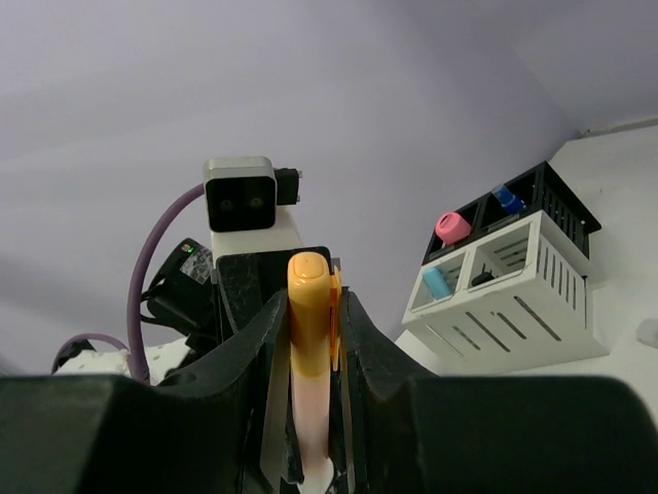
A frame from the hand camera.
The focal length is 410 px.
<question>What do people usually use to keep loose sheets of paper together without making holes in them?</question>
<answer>A paper clip</answer>
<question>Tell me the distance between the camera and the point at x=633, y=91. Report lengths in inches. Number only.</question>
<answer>25.9</answer>
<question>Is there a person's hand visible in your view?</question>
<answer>No, there is no person's hand in view.</answer>
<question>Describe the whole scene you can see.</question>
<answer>An orange and white pen-like object is held upright between dark gripper fingers, with another robot arm and a purple cable behind it. To the right, a white bin and a black bin with slotted sides hold small colourful items. The surroundings are plain and pale, and the view is tilted.</answer>
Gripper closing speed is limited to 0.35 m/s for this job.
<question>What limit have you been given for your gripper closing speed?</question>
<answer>0.35 m/s</answer>
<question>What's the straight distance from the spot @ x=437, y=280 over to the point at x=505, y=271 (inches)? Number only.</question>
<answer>3.4</answer>
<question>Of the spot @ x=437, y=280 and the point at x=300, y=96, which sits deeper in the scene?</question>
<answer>point at x=300, y=96</answer>
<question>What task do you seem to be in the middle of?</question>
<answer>I seem to be holding a highlighter-like pen, perhaps to hand it to another robot arm or take it from one.</answer>
